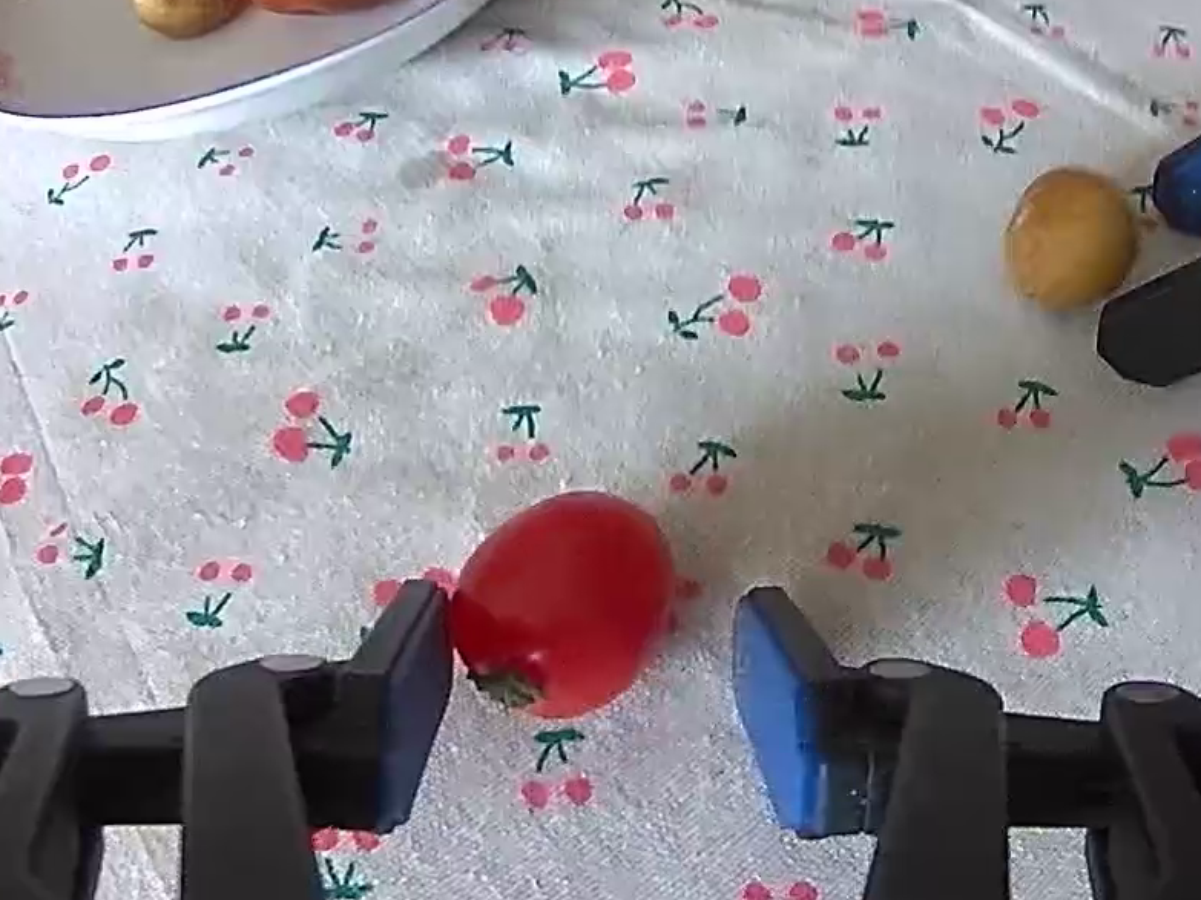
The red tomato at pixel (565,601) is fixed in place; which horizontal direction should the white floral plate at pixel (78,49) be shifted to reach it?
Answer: right
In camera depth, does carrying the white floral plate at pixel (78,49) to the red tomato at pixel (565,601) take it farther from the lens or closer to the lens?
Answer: closer
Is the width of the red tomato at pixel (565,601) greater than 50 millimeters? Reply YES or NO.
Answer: NO.
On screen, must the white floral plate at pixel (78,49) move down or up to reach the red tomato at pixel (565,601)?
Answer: down
